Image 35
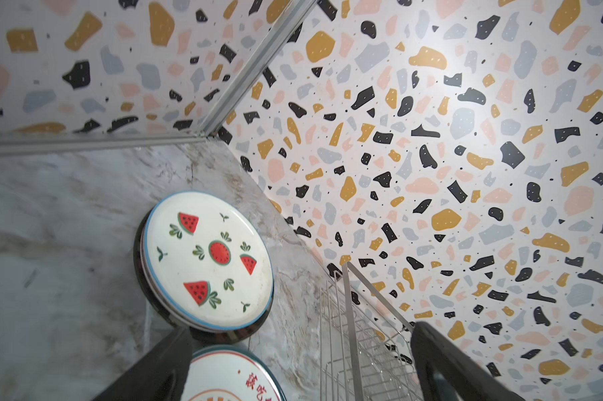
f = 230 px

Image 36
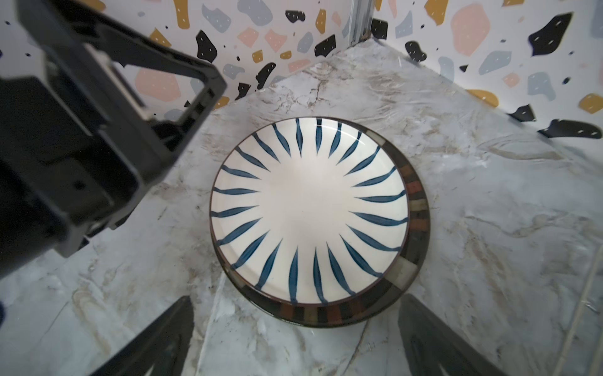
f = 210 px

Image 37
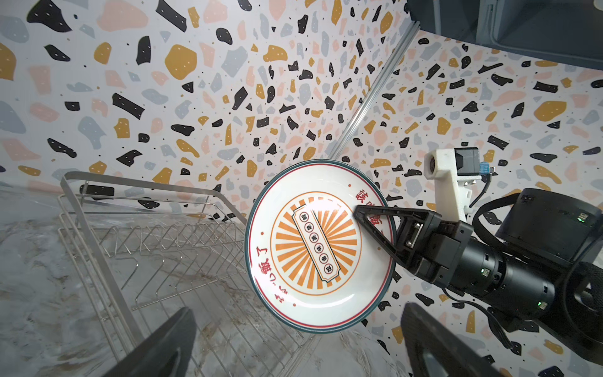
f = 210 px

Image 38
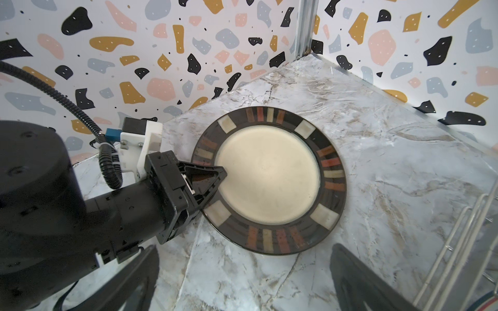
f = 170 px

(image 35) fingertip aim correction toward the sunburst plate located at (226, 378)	left by 8.1 cm; down by 18.3 cm
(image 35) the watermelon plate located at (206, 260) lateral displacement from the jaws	left by 13.1 cm
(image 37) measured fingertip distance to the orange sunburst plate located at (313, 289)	15.3 cm
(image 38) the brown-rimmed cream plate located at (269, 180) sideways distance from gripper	right by 4.0 cm
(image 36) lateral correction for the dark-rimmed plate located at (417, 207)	right by 12.4 cm
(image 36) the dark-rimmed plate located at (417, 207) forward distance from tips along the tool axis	11.8 cm
